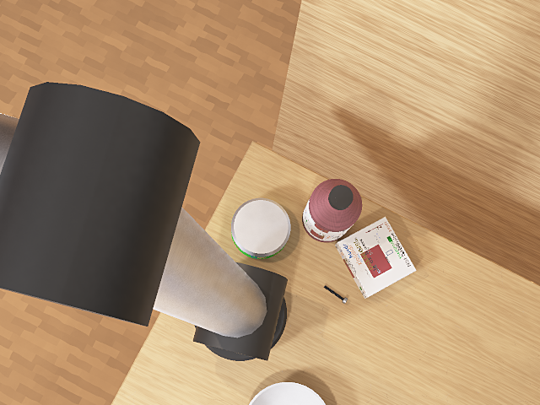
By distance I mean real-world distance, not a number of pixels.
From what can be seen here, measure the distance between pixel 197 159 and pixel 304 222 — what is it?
1030mm

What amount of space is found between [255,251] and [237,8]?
128.5 centimetres

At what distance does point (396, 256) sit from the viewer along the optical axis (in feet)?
3.411

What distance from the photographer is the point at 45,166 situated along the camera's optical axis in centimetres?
36.1

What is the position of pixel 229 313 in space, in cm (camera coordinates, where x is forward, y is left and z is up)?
(70.7, 3.9, -10.8)

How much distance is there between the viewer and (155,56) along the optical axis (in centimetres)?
209.6

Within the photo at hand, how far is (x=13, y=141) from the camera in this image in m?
0.386

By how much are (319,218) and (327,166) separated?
0.615 m

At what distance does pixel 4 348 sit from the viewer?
191.0 cm

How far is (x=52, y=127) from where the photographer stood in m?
0.367

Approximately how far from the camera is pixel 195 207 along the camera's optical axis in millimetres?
2012

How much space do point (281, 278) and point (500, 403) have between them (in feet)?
1.242

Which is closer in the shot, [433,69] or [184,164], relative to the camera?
[184,164]

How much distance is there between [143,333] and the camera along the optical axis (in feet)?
6.351

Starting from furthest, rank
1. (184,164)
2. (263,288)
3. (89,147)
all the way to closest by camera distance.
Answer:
(263,288), (184,164), (89,147)

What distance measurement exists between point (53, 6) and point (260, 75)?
63.4cm

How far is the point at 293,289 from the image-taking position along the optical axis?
1052 millimetres

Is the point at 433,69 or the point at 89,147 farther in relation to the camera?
the point at 433,69

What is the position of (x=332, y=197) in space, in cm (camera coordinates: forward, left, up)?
(92.0, -7.8, 0.7)

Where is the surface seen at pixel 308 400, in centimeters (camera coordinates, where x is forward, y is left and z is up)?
(100.7, -5.3, -27.3)

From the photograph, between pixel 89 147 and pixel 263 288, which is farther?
pixel 263 288

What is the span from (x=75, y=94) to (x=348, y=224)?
2.066ft

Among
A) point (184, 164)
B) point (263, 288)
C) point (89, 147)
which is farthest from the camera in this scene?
point (263, 288)
